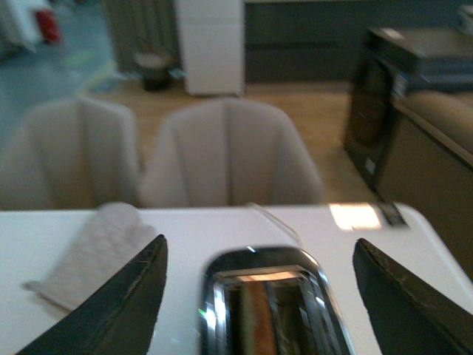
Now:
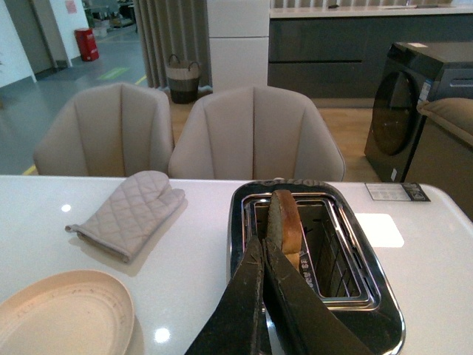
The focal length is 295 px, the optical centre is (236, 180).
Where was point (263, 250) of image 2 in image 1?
on the gripper
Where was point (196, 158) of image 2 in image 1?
[168, 183]
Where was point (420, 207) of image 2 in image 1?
[397, 237]
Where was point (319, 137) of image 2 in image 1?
[295, 155]
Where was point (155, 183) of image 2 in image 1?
[123, 220]
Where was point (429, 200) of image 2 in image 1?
[407, 226]
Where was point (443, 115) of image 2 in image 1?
[417, 111]
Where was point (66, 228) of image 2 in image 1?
[25, 285]
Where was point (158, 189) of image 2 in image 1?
[126, 228]
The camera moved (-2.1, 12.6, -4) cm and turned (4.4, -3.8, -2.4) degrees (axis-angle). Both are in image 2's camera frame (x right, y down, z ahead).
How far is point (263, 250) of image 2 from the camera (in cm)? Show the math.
Same point in image 1: it moves with the camera, so can't triangulate
Depth by eye ~ 9.1 cm
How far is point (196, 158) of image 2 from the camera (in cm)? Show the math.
Same point in image 1: (168, 183)
Lens distortion: small
With the camera's turn undone = (168, 183) rotated by (-4.4, 3.8, 2.4) degrees = (188, 203)
Shift in y = 203 - 158 = 45 px
Pixels from centre = 203 - 180 = 23 px
Depth = (focal length * move down - pixels from centre * move ahead) / shift = (295 * 12.6 - 23 * (-4)) / 45 = (3717 - (-92)) / 45 = 3809 / 45 = 84.6 cm
